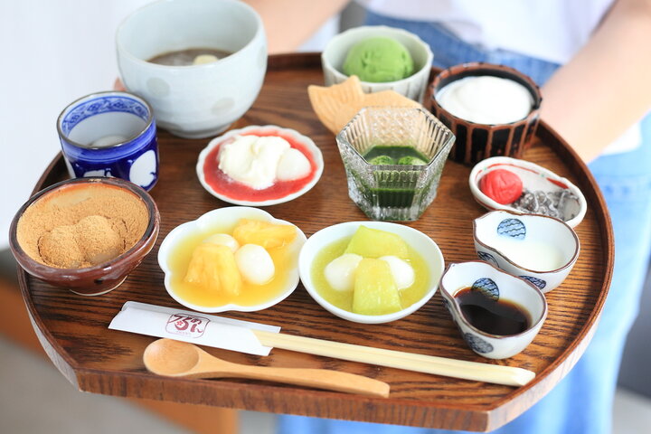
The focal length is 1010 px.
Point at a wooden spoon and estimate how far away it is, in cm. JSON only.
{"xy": [219, 368], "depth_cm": 50.2}
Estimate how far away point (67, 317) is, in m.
0.535
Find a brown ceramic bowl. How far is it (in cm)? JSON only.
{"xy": [70, 197], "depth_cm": 56.3}
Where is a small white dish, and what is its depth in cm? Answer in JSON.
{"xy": [225, 221], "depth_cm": 58.3}
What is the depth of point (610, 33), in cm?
68.7
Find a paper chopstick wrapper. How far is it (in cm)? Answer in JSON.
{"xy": [192, 326], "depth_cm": 52.5}
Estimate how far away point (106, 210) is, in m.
0.560
